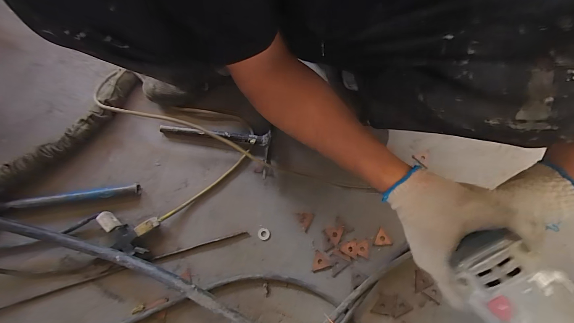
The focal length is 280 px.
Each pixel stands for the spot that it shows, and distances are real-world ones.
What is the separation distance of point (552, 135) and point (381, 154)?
142 mm

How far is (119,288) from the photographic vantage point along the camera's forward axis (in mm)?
528

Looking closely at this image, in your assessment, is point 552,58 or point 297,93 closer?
point 552,58

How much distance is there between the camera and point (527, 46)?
0.730 ft

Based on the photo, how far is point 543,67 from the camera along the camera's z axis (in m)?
0.216

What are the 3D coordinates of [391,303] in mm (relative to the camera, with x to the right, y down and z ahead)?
(204, 278, 545)

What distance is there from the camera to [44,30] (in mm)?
237

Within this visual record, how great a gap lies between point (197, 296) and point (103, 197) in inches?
12.34

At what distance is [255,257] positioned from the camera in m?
0.554

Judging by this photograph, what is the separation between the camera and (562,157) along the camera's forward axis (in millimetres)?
269

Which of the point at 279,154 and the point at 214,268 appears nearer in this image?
the point at 214,268

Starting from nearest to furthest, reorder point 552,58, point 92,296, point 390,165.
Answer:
point 552,58, point 390,165, point 92,296

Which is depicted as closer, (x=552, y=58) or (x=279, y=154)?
(x=552, y=58)

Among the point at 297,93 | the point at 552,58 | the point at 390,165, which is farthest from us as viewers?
the point at 297,93

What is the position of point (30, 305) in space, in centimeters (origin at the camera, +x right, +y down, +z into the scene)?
(-47.2, 26.5, 51.1)

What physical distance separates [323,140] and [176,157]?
407 mm

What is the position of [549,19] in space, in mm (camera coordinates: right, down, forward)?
(207, -112, 219)

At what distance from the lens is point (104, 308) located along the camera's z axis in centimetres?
51.0

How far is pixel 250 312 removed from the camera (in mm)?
525

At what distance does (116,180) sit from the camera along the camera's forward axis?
596 mm

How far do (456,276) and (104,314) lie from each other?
57.8 centimetres

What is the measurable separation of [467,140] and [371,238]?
0.342 meters

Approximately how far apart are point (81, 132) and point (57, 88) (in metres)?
0.189
